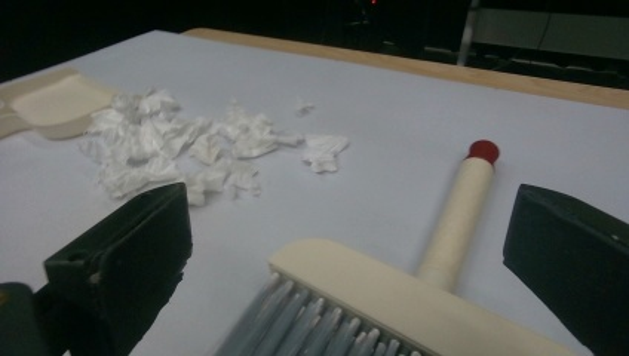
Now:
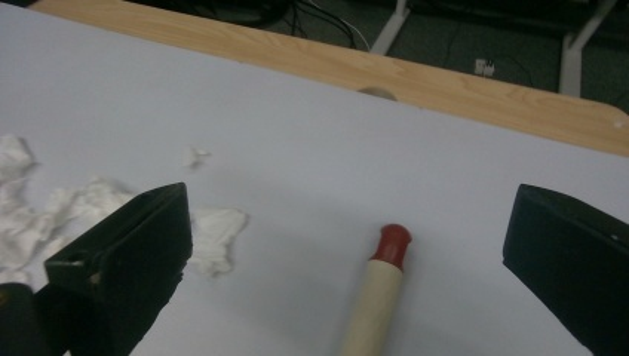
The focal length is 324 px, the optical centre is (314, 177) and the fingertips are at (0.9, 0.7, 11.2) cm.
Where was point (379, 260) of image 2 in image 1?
[473, 157]
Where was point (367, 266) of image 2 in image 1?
[461, 164]
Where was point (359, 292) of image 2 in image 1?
[455, 180]
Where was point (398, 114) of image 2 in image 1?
[474, 91]
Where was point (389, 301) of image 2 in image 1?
[484, 185]
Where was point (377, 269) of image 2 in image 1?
[472, 163]
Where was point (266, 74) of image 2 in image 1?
[358, 67]
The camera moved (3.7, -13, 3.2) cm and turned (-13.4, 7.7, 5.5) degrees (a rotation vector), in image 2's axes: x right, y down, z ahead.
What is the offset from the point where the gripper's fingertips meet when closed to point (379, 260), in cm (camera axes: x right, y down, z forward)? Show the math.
In image 1: (473, 157)
Lens distortion: small
With the camera's turn undone = (473, 157) rotated by (13.4, -7.7, -5.5) degrees = (422, 68)
Disparity in y = 68 - 260 = -192 px
Pixels from centre = 68 - 177 = -109 px
Depth = (focal length * move down - pixels from centre * move ahead) / disparity = (324 * (-13) - (-109) * 3.2) / (-192) = (-4212 - (-348.8)) / (-192) = -3863.2 / (-192) = 20.1 cm
Right of the camera = (x - centre x) * depth / focal length = (379 - 314) * 20.1 / 324 = 4.0 cm
Down from the camera = (y - centre y) * depth / focal length = (260 - 177) * 20.1 / 324 = 5.1 cm
From the fingertips = (right, down, depth) - fingertips = (4.0, 5.1, 20.1) - (0.9, 0.7, 11.2) = (3.1, 4.4, 8.9) cm
If I closed now, would that point be between the fingertips? no
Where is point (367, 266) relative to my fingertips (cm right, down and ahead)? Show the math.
In image 1: (461, 164)
Lens distortion: small
With the camera's turn undone = (461, 164) rotated by (13.4, -7.7, -5.5) degrees = (411, 76)
Disparity in y = 76 - 266 = -190 px
Pixels from centre = 76 - 177 = -101 px
Depth = (focal length * move down - pixels from centre * move ahead) / disparity = (324 * (-13) - (-101) * 3.2) / (-190) = (-4212 - (-323.2)) / (-190) = -3888.8 / (-190) = 20.5 cm
Right of the camera = (x - centre x) * depth / focal length = (367 - 314) * 20.5 / 324 = 3.4 cm
Down from the camera = (y - centre y) * depth / focal length = (266 - 177) * 20.5 / 324 = 5.6 cm
From the fingertips = (right, down, depth) - fingertips = (3.4, 5.6, 20.5) - (0.9, 0.7, 11.2) = (2.5, 4.9, 9.3) cm
If I closed now, would that point be between the fingertips? no
